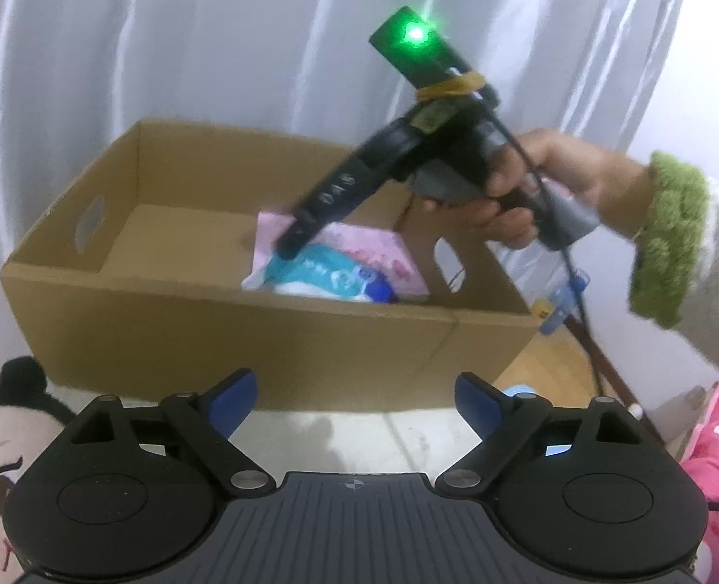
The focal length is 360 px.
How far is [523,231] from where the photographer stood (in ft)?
0.718

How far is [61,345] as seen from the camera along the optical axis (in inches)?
6.93

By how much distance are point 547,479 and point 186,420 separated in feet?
0.272

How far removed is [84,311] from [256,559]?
0.194 metres

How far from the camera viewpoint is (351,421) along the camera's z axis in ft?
0.950

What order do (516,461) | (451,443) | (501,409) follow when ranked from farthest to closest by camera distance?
(451,443) > (501,409) > (516,461)

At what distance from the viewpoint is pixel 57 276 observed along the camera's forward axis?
145mm

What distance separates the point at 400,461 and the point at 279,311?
0.168 m

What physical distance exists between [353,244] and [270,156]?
14.3 cm

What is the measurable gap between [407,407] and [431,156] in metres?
0.212

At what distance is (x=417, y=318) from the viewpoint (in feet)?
0.743

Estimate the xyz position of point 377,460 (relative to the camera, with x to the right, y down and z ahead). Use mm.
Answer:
(15, 136, 267)

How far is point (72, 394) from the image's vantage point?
8.01 inches

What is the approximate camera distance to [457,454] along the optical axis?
289mm

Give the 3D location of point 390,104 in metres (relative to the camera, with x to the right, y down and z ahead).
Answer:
(0.039, -0.234, 0.403)

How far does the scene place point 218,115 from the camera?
1.277 ft

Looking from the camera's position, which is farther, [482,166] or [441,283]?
[441,283]

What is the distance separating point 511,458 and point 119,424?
9.3 centimetres

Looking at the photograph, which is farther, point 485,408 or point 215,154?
point 215,154

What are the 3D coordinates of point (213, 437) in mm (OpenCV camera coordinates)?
(-34, 34, 73)

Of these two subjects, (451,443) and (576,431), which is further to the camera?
(451,443)

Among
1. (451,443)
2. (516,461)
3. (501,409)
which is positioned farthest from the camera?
(451,443)

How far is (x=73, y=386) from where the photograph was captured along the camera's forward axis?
205 millimetres
